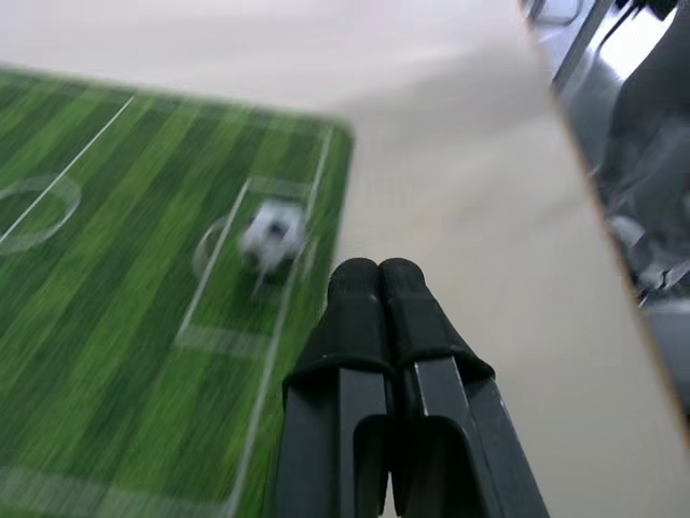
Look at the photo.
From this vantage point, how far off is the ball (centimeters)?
16.1 centimeters, roughly.
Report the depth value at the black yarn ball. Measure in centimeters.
I can't find the black yarn ball in this picture.
